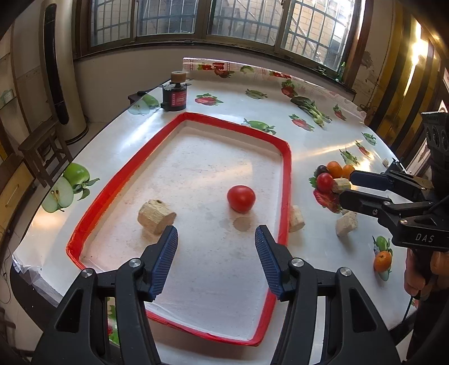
Which of the two, the red tomato at pixel [240, 195] or the orange at pixel [334, 168], is further from the camera? -> orange
Tell me the distance between the orange at pixel [334, 168] and the red tomato at pixel [240, 195]. In cm, please. Leave out the unit. -> 20.8
Would you mind estimating how wide the red tomato at pixel [240, 195] is in cm? Leave out the unit. -> 3.3
